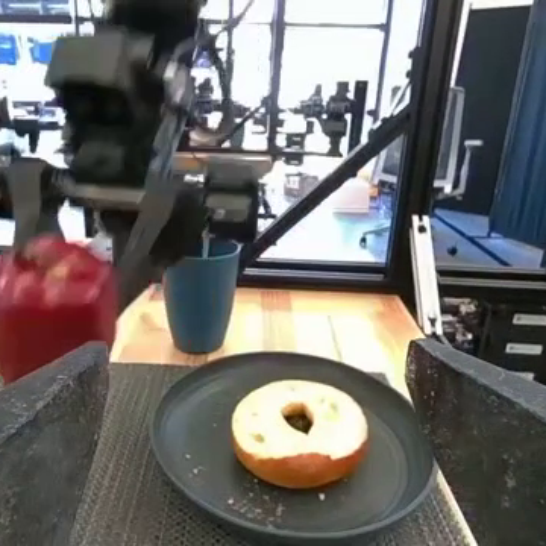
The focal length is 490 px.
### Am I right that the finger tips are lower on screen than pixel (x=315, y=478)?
no

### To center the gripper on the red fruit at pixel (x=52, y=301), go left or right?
left

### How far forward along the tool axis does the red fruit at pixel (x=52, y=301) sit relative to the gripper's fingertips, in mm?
91 mm

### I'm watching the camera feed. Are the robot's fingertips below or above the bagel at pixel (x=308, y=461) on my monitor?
above

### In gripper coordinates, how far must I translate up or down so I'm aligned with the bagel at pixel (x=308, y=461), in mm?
156 mm down

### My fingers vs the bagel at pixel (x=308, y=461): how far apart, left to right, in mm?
48 mm right

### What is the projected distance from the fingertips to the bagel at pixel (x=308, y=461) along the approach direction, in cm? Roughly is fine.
15 cm

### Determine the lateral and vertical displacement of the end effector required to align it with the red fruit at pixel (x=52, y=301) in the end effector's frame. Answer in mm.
77 mm left, 23 mm down

